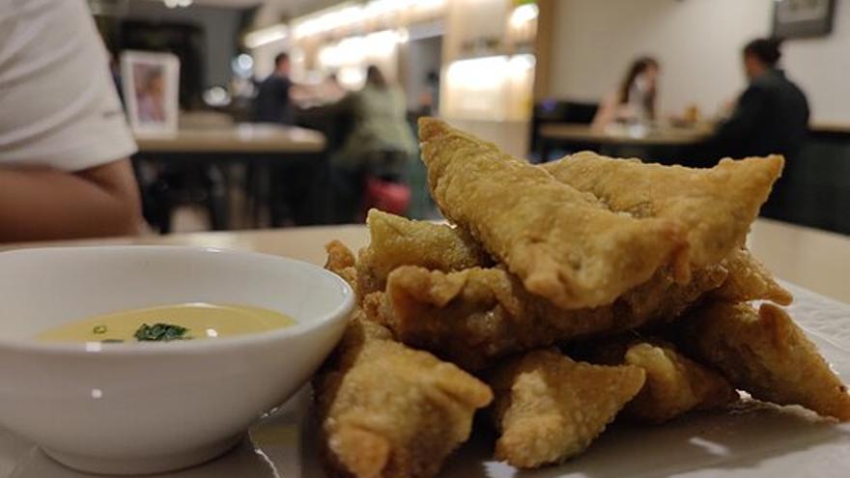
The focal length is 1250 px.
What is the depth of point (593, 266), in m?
0.31
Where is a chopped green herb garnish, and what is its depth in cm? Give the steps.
Position in the image: (160, 332)
Opposite edges: (133, 334), (188, 330)
Apparent span = sqrt((188 - 133)**2 + (334 - 330)**2) = 55 px
Real span ~ 1.4 cm
Distance from the camera = focal length * real span / apparent span = 1250 * 1.4 / 55 = 31.8 cm
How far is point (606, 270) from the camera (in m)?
0.31
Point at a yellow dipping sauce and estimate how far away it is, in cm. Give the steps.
Position in the image: (173, 316)
Opposite edges: (36, 337), (291, 318)
Apparent span = sqrt((291 - 36)**2 + (337 - 318)**2) = 256 px
Real span ~ 6.9 cm
Distance from the camera = focal length * real span / apparent span = 1250 * 6.9 / 256 = 33.7 cm
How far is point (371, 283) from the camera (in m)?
0.34
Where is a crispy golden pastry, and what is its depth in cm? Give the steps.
Position in the image: (514, 312)
Opposite edges: (378, 315), (722, 280)
Apparent span = sqrt((722 - 378)**2 + (315 - 280)**2) = 346 px
Real span ~ 8.8 cm
Distance from the camera = focal length * real span / apparent span = 1250 * 8.8 / 346 = 31.8 cm
